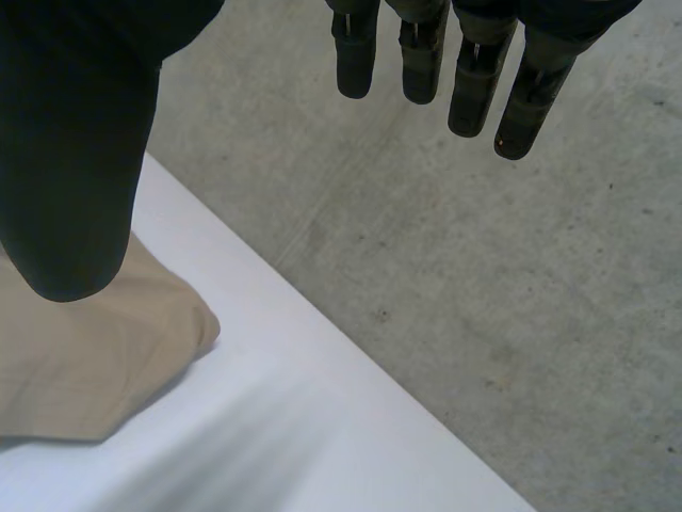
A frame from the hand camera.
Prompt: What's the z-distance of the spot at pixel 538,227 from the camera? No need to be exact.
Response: The spot at pixel 538,227 sits about 63 centimeters away.

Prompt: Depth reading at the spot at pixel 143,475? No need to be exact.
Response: I'd say 33 centimeters.

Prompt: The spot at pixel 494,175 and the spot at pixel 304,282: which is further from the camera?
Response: Farther: the spot at pixel 304,282

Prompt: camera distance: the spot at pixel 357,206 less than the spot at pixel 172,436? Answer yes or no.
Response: no

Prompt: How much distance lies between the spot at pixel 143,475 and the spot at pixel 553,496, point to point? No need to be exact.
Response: 62 centimeters or so.

